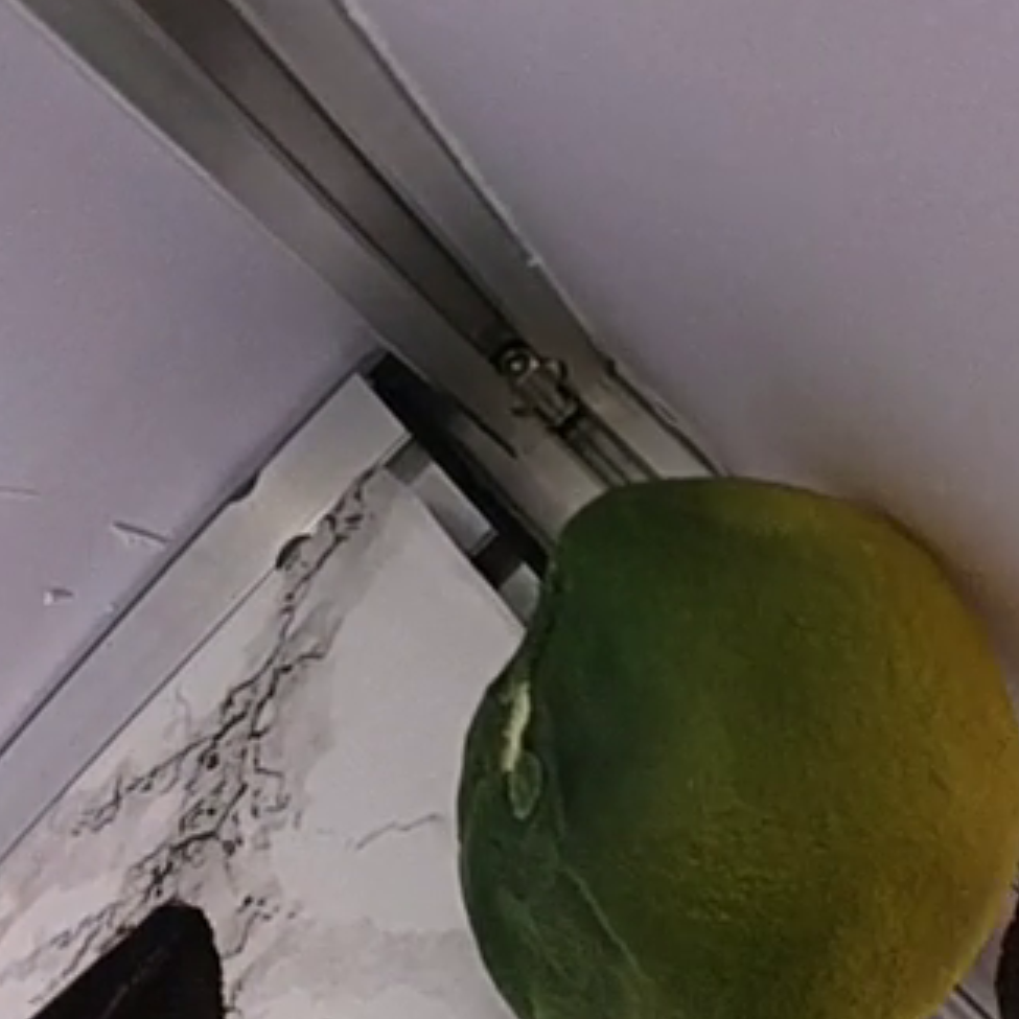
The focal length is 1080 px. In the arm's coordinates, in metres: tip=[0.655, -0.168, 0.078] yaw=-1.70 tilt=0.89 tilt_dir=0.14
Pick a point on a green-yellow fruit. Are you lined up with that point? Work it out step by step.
Green-yellow fruit: pixel (738, 794)
Going straight down, the gripper lands at: (621, 959)
Gap right in the image ≈ 0.013 m
Gap up in the image ≈ 0.017 m
Image right, in the arm's axes = (cos(yaw), sin(yaw)) = (cos(-1.70), sin(-1.70)) = (-0.129, -0.992)
Image up, in the arm's axes = (-sin(yaw), cos(yaw)) = (0.992, -0.129)
Move = gap right * image right + gap up * image up = 0.013 * (-0.129, -0.992) + 0.017 * (0.992, -0.129) = (0.015, -0.015) m
Goal = tip + move = (0.655, -0.168) + (0.015, -0.015) = (0.670, -0.183) m
Length of the move = sqrt(0.015^2 + (-0.015)^2) = 0.021 m
Lined up (within 0.02 m)? 0.021 >= 0.02, so no
